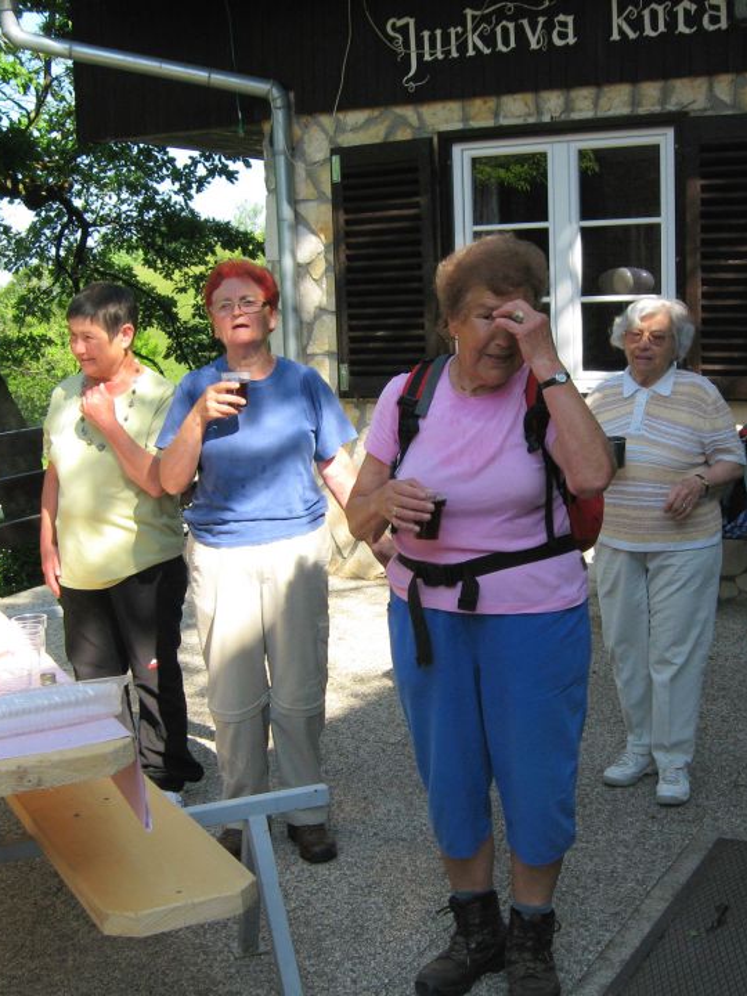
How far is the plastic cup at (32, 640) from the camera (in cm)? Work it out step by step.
Endpoints: (36, 613), (36, 678)
True size ~ 16.3 cm
Apparent size = 678 - 613 = 65 px
Focal length ~ 1370 px
Depth = focal length * true size / apparent size = 1370 * 16.3 / 65 = 343.6 cm
